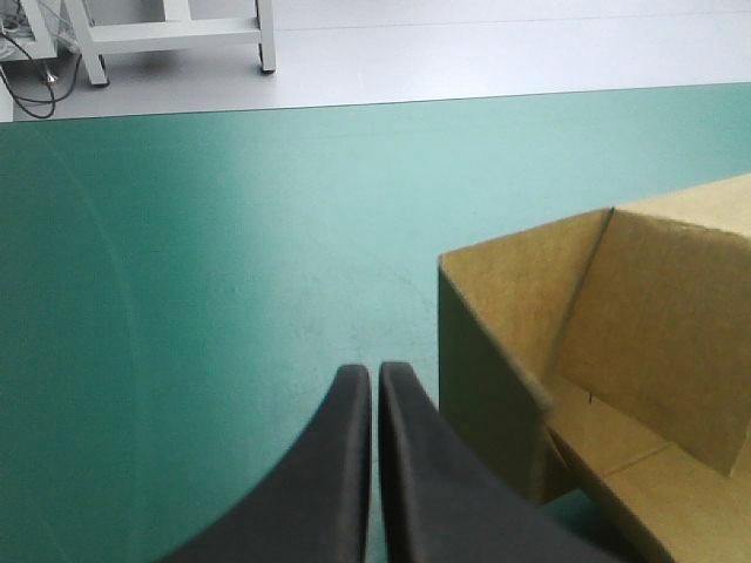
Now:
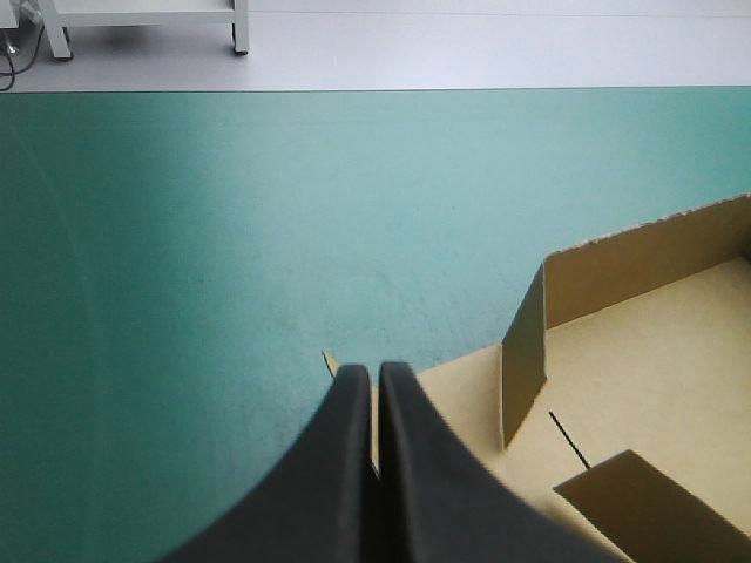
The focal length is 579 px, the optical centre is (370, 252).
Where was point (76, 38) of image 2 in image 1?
[111, 64]
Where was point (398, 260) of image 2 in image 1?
[421, 266]
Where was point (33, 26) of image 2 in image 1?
[71, 55]
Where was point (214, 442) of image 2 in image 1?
[247, 442]
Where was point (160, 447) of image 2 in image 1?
[197, 447]
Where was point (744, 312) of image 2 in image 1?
out of view
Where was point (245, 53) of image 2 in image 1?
[273, 72]
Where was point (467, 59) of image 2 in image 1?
[491, 67]
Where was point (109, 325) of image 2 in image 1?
[148, 333]
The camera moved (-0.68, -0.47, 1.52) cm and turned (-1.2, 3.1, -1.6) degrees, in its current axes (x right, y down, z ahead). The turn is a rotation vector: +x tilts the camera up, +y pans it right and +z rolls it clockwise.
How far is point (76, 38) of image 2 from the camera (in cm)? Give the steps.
In image 1: (111, 64)
Lens distortion: small
Without the rotation = (111, 64) rotated by (1.2, -3.1, 1.6) degrees = (76, 37)
Disparity in y = 37 - 38 = -1 px, too small to triangulate
Estimated depth ~ 188.1 cm
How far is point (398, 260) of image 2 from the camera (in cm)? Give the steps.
In image 1: (421, 266)
Lens distortion: small
Without the rotation = (421, 266) rotated by (1.2, -3.1, 1.6) degrees = (389, 255)
Disparity in x = 389 - 398 = -9 px, too small to triangulate
Estimated depth ~ 48.8 cm
